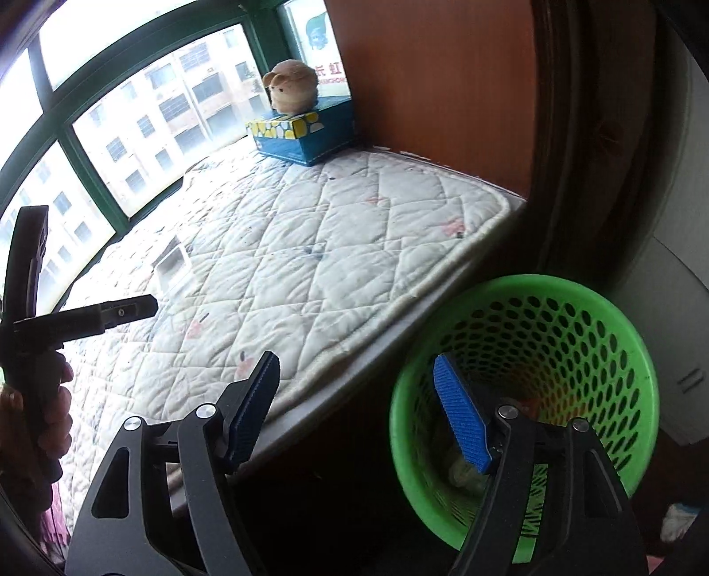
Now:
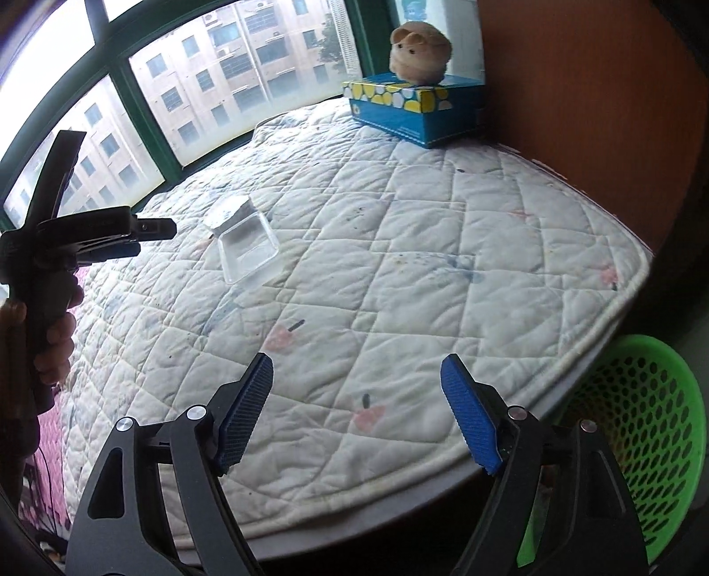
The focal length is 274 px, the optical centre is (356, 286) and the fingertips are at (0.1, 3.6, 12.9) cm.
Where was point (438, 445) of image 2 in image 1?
[291, 380]
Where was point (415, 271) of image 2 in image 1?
[279, 263]
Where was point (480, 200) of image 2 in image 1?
[341, 198]
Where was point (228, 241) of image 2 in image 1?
[163, 271]
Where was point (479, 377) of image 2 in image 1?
[317, 327]
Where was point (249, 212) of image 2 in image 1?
[174, 246]
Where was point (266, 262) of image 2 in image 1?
[186, 280]
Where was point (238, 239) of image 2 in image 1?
[170, 268]
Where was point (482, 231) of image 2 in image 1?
[334, 221]
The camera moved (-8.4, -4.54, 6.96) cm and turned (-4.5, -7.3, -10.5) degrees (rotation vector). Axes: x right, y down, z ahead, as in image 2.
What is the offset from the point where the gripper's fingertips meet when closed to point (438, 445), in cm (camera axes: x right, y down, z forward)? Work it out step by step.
Same point in image 1: (291, 380)
Lens distortion: too large to triangulate
Depth by eye: about 13.6 cm
Right of the camera: about 4.8 cm
Down from the camera: about 9.4 cm
From the fingertips = (right, down, depth) - fingertips = (4.8, 9.4, 13.6) - (0.1, 3.6, 12.9) = (4.7, 5.8, 0.7) cm
Between the fingers? no
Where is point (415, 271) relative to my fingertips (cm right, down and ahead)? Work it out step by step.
Same point in image 1: (279, 263)
Lens distortion: small
Corrected for the turn = (279, 263) rotated by (4.5, 7.3, 10.5) degrees = (322, 232)
Shift in x = 322 - 415 = -93 px
Pixels from centre = 322 - 356 = -34 px
Depth = (focal length * move right - pixels from centre * move ahead) / shift = (274 * (-8.4) - (-34) * 6.96) / (-93) = (-2301.6 - (-236.64)) / (-93) = -2064.96 / (-93) = 22.2 cm
Right of the camera = (x - centre x) * depth / focal length = (415 - 356) * 22.2 / 274 = 4.8 cm
Down from the camera = (y - centre y) * depth / focal length = (271 - 286) * 22.2 / 274 = -1.2 cm
From the fingertips = (right, down, depth) - fingertips = (4.8, -1.2, 22.2) - (0.1, 3.6, 12.9) = (4.7, -4.8, 9.3) cm
Between the fingers? no
